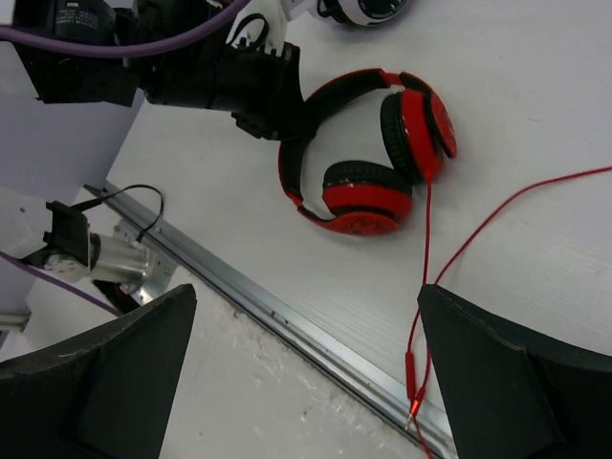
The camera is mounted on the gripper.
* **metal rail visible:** YES.
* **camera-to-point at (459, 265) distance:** 34cm.
